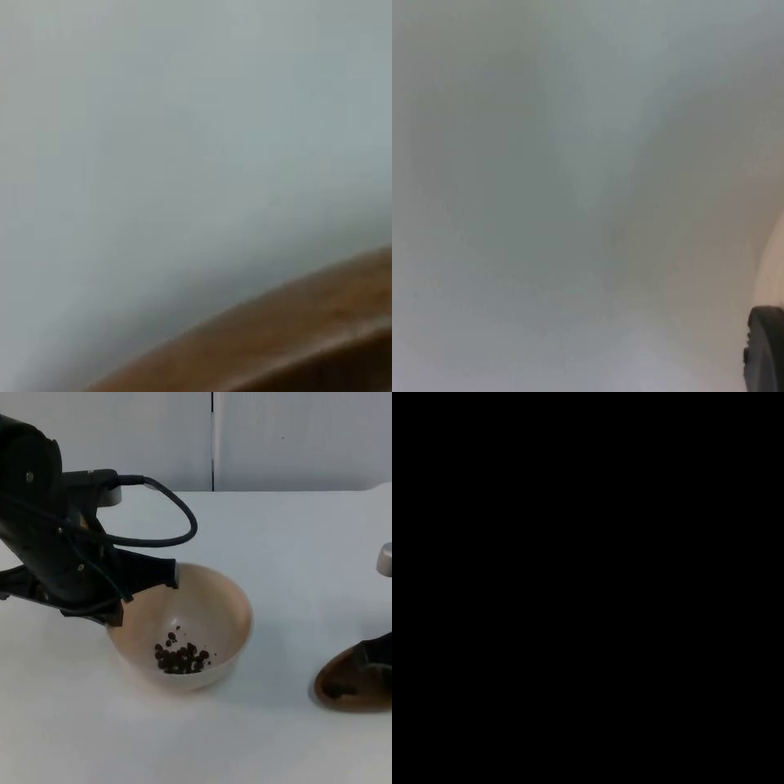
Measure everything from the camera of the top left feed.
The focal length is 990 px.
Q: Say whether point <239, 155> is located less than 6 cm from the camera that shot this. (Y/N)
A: N
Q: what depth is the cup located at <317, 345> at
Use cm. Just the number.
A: 11.2
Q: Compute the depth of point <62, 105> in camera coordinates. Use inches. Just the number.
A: 5.8
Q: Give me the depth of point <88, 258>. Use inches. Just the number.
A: 5.6
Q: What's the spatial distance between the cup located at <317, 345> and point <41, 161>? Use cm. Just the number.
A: 5.5
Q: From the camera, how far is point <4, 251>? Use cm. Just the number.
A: 14.6
